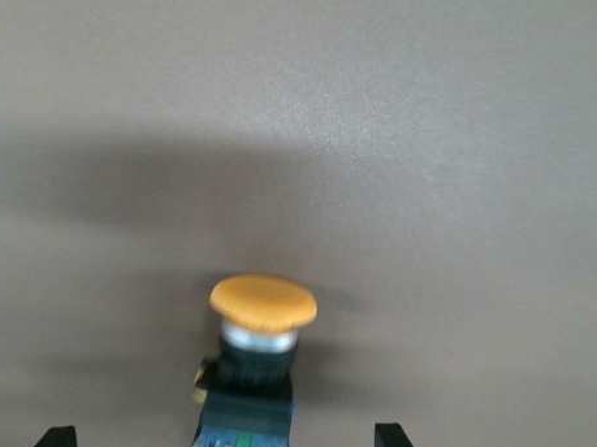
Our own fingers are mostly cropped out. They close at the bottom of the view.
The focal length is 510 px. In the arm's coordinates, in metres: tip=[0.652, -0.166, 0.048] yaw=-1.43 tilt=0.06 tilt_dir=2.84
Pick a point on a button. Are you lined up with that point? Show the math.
Button: at (252, 385)
Going straight down, the gripper lands at: (231, 400)
Error right in the image: about 0.008 m
Error up in the image: about 0.004 m
Image right, in the arm's axes = (cos(yaw), sin(yaw)) = (cos(-1.43), sin(-1.43)) = (0.140, -0.990)
Image up, in the arm's axes = (-sin(yaw), cos(yaw)) = (0.990, 0.140)
Move = error right * image right + error up * image up = 0.008 * (0.140, -0.990) + 0.004 * (0.990, 0.140) = (0.005, -0.007) m
Target = tip + move = (0.652, -0.166) + (0.005, -0.007) = (0.657, -0.173) m
Distance to move = sqrt(0.005^2 + (-0.007)^2) = 0.009 m
Lined up (within 0.02 m)? 0.009 < 0.02, so yes
